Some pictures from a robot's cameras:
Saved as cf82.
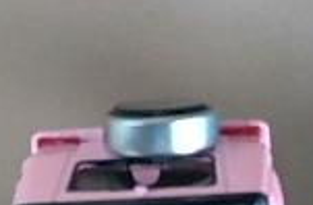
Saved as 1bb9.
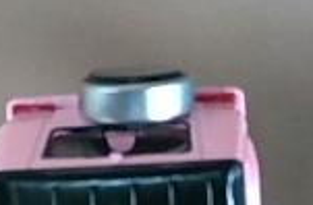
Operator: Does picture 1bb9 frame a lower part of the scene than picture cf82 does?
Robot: yes
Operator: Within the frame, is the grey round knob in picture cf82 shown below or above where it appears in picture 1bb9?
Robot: below
